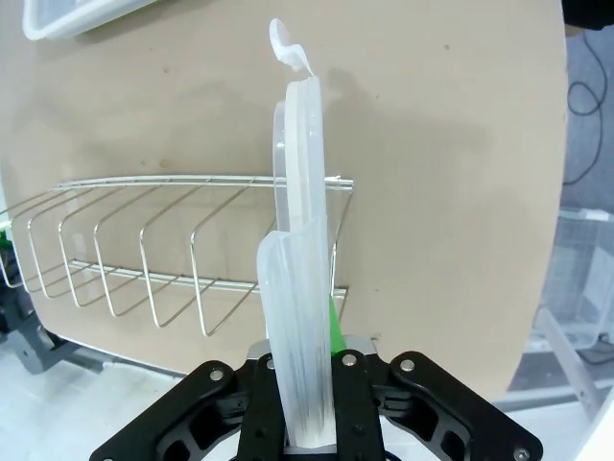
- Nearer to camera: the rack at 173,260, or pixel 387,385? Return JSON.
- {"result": "pixel 387,385"}
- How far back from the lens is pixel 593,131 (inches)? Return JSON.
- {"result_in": 34.1}
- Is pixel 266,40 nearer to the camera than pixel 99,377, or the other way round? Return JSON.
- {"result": "pixel 266,40"}
